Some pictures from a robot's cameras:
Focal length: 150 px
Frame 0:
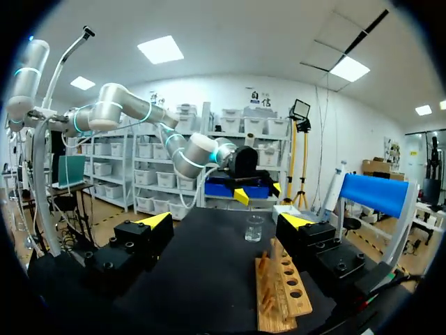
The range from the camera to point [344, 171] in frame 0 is 31.0 cm.
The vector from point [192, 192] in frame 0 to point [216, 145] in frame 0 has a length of 160.0 cm.
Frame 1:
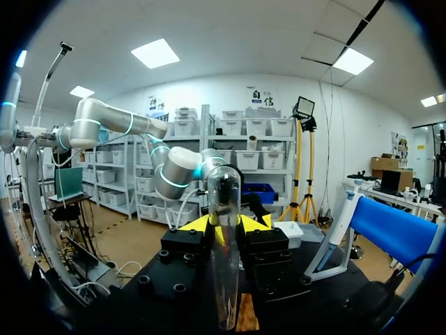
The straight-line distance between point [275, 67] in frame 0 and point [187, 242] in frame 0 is 263.7 cm.
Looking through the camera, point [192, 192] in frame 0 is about 200.8 cm away.
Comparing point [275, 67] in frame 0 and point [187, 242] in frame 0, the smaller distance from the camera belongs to point [187, 242] in frame 0.
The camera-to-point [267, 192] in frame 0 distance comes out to 183.8 cm.
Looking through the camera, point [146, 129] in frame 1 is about 61.2 cm away.
